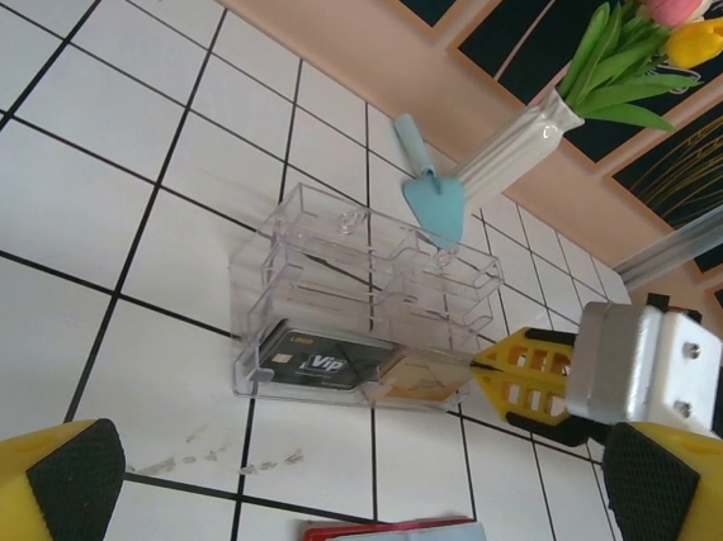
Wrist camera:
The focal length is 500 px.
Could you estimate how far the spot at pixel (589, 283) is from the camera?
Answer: 80.8 centimeters.
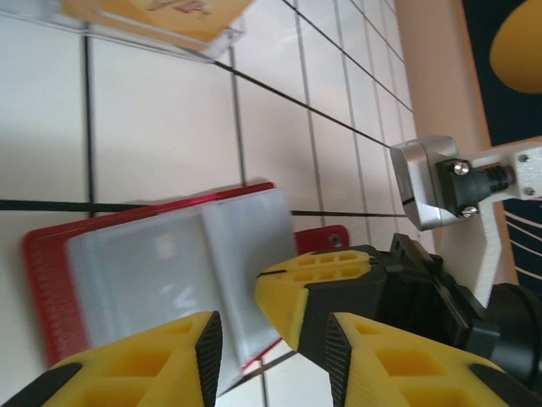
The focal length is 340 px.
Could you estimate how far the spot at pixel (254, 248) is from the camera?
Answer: 20.5 centimeters.
